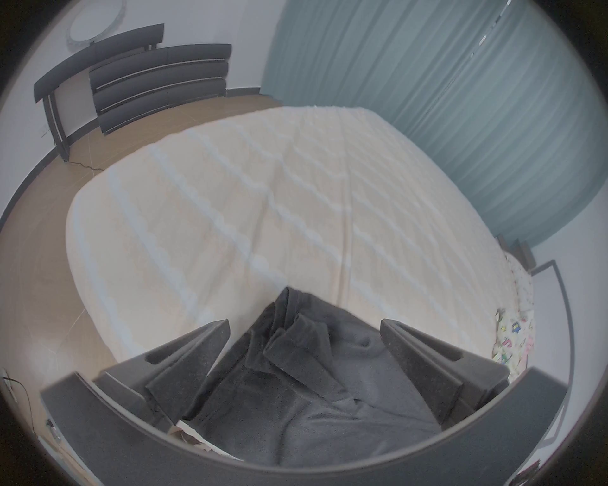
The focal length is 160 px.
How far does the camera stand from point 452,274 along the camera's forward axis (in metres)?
0.305

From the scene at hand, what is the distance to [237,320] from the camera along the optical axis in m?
0.140

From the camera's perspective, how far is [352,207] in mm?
274

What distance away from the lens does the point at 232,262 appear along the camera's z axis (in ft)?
0.543

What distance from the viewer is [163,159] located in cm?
18.4

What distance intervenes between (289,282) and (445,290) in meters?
0.329

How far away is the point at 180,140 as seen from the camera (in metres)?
0.213

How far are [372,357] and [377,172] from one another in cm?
40.4

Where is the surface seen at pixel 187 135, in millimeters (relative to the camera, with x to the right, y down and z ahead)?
(-207, -192, 224)

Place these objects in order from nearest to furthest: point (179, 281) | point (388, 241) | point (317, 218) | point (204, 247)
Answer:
point (179, 281), point (204, 247), point (317, 218), point (388, 241)

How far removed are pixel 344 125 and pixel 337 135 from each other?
0.133 m

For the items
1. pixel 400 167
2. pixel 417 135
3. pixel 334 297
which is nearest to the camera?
pixel 334 297

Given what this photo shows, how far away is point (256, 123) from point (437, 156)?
147.8 centimetres

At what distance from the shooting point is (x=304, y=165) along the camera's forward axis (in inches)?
11.53

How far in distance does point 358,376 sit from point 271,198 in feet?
0.790

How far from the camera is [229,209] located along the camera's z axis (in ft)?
0.638

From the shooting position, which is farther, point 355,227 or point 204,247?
point 355,227

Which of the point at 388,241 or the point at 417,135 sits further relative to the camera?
the point at 417,135

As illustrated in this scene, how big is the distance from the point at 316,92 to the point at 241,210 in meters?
1.830

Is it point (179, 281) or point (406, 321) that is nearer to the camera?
point (179, 281)

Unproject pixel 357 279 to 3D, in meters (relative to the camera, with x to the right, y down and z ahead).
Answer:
(0.072, 0.048, 0.210)

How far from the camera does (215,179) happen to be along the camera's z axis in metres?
0.208

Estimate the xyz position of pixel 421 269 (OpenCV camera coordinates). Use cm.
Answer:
(22.1, 4.9, 26.6)
